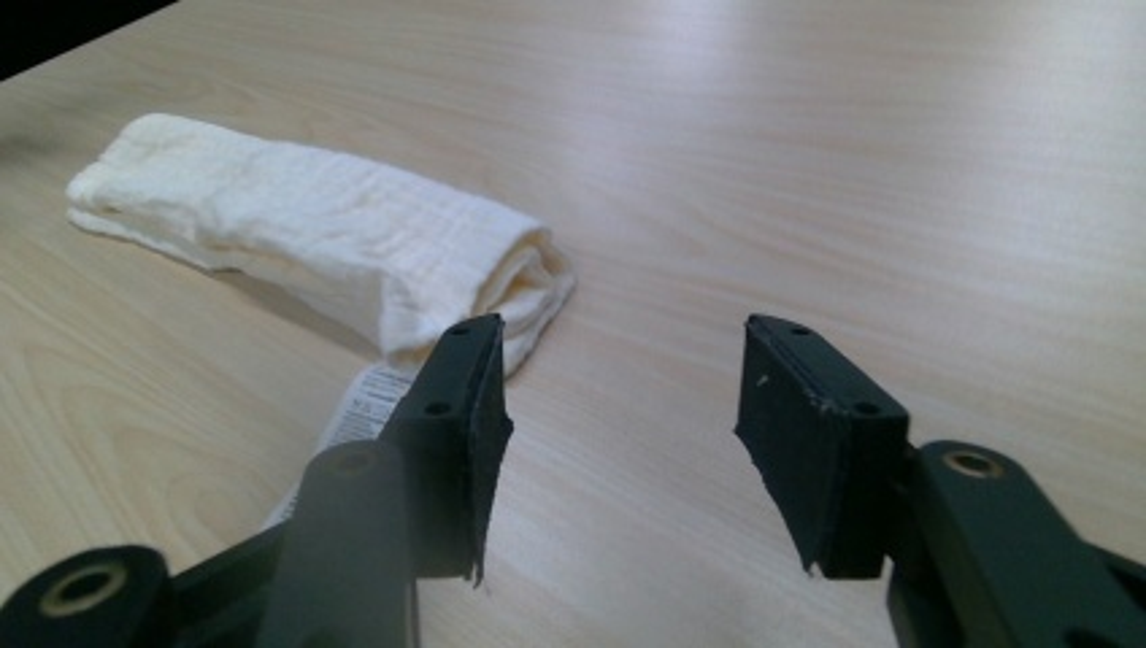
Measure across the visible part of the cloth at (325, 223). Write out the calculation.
Real size ≈ 6.3 cm
Endpoints: (300, 296), (349, 155)
Apparent size = √((349 − 300)² + (296 − 155)²) = 149 px
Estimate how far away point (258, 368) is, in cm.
21.7
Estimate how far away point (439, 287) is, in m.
0.20
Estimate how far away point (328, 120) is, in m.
0.34
